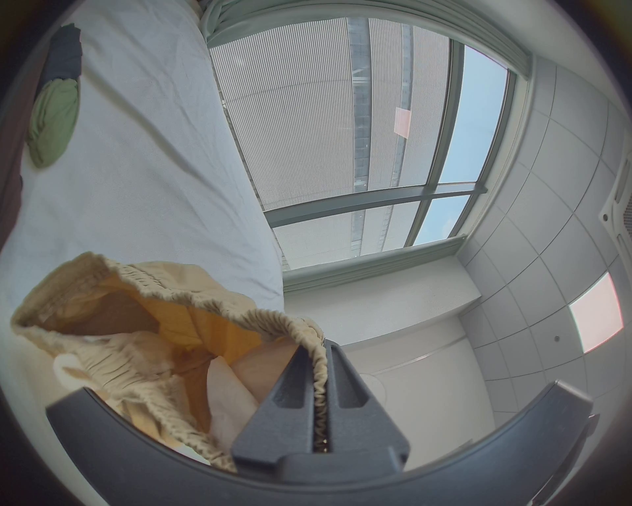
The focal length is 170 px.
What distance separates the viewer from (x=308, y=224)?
1.532 meters

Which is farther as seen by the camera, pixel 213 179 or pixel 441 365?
pixel 441 365

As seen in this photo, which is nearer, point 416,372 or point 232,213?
point 232,213

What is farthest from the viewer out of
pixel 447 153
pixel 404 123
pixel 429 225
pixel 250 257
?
pixel 429 225

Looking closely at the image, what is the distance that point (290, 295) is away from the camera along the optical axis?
84.31 inches

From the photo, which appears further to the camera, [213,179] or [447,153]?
[447,153]

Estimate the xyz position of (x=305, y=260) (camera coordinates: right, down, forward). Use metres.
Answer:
(-0.116, 0.084, 1.924)

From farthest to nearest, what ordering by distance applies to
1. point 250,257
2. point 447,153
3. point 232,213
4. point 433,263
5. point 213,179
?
point 433,263 → point 447,153 → point 250,257 → point 232,213 → point 213,179

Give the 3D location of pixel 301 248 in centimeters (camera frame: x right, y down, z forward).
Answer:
(-14.3, -5.2, 175.2)

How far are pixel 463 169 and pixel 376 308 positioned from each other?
194.6 cm

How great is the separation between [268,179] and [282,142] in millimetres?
303

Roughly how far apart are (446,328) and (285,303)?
2.625 meters

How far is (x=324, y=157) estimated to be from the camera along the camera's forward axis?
3.835 ft

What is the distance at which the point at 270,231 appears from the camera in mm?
1388

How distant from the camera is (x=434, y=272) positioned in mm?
2182

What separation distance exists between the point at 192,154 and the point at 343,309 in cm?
203.9

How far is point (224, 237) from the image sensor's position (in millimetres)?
593

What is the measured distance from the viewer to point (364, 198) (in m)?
1.446

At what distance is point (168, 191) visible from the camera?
320 millimetres

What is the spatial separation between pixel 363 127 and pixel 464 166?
1365 millimetres

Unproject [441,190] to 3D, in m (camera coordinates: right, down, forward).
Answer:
(1.296, -0.647, 1.456)

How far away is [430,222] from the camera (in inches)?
74.83

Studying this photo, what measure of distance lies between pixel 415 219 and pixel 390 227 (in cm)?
36.6
